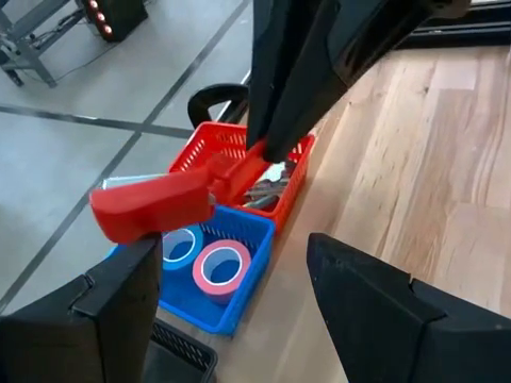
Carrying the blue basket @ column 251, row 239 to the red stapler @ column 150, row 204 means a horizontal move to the left in the frame.
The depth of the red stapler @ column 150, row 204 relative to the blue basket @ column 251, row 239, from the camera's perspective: closer.
